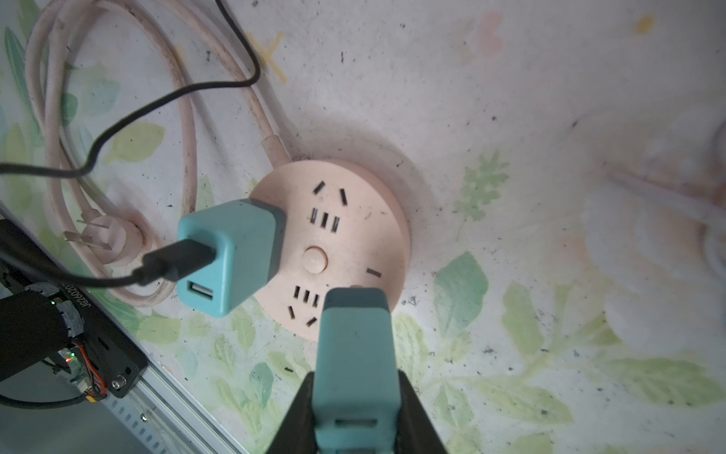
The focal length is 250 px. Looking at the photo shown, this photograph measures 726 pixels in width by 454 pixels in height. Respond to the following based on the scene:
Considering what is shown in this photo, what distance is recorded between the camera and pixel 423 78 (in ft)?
0.427

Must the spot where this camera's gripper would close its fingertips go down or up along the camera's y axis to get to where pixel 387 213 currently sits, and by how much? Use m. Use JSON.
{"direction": "up", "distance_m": 0.061}

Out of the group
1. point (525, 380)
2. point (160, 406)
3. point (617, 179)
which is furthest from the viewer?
point (160, 406)

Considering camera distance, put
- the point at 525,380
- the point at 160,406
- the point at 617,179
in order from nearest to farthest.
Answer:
the point at 617,179 < the point at 525,380 < the point at 160,406

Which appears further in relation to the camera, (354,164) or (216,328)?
(216,328)

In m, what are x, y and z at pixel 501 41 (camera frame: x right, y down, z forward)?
(0.068, -0.085, 0.118)

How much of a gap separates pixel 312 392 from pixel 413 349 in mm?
110

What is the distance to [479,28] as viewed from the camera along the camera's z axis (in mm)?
119

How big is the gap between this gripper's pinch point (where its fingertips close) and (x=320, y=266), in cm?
6.1

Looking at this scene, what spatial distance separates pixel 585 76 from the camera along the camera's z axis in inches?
4.50

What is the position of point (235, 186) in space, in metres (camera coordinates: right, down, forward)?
(-0.084, -0.032, 0.176)

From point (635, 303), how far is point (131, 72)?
330mm

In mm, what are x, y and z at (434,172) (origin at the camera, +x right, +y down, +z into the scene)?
(43, -33, 141)

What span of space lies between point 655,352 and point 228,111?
27.8cm

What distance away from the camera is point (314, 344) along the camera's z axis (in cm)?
19.5

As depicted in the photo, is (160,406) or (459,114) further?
(160,406)

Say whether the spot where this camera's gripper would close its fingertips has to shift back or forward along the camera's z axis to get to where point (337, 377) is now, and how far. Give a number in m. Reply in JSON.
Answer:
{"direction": "back", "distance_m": 0.019}

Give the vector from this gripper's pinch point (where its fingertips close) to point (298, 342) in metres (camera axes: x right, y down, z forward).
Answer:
(-0.046, 0.026, 0.104)

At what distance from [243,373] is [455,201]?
21.9 cm

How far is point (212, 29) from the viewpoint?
15.0 cm

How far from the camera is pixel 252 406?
233mm

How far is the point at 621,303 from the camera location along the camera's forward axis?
13.4cm

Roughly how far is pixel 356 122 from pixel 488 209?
86 mm

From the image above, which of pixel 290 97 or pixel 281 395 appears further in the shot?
pixel 281 395

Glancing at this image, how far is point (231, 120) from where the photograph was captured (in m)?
0.163

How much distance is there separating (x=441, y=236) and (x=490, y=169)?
4.2cm

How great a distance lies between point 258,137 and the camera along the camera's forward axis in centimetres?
16.1
